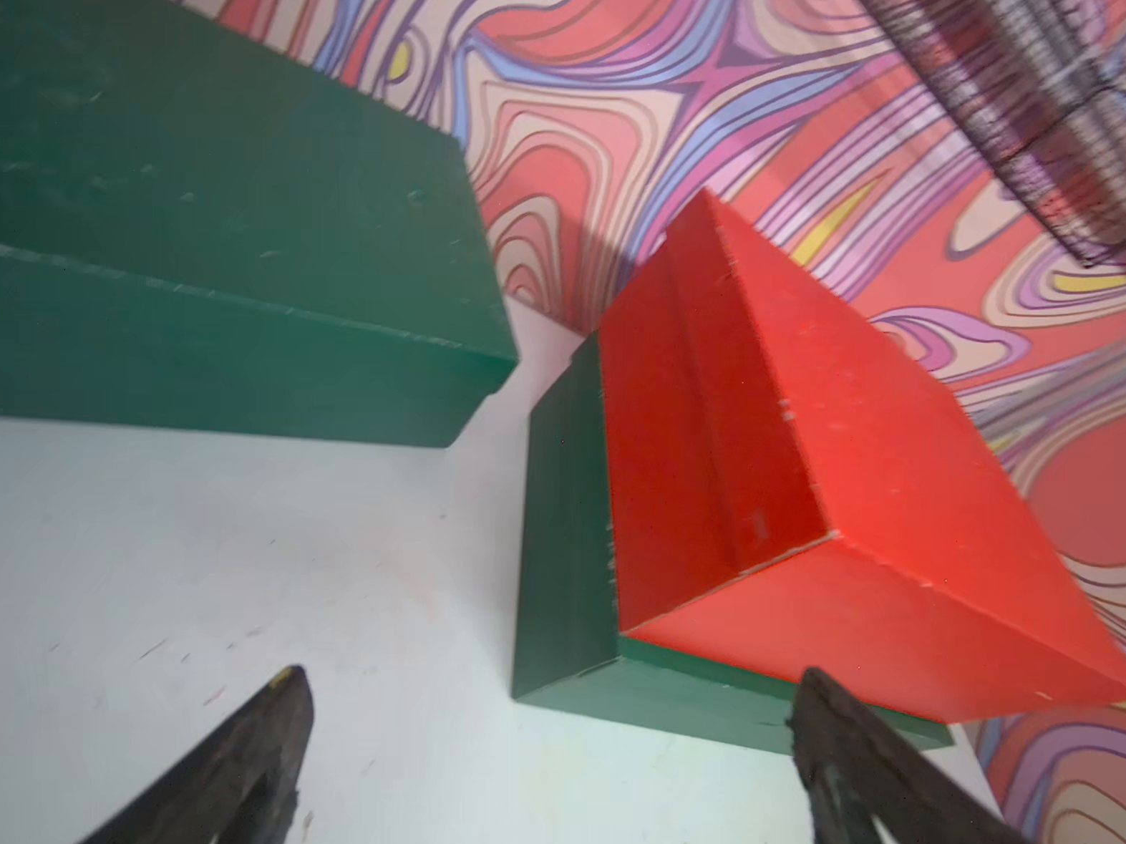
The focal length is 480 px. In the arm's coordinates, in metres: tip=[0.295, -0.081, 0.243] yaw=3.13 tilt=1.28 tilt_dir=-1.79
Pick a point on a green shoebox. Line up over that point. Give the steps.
Green shoebox: at (162, 234)
Spot straight below the gripper: (281, 815)
Error right in the picture ≈ -0.146 m
Error up in the picture ≈ 0.189 m
Picture right, in the arm's axes = (cos(yaw), sin(yaw)) = (cos(3.13), sin(3.13)) = (-1.000, 0.012)
Picture up, in the arm's axes = (-sin(yaw), cos(yaw)) = (-0.012, -1.000)
Move = error right × picture right + error up × picture up = -0.146 × (-1.000, 0.012) + 0.189 × (-0.012, -1.000) = (0.144, -0.191) m
Target = tip + move = (0.295, -0.081) + (0.144, -0.191) = (0.439, -0.272) m
Distance to move = √(0.144² + (-0.191)²) = 0.239 m
Lined up before moving (within 0.02 m)? 0.239 ≥ 0.02, so no
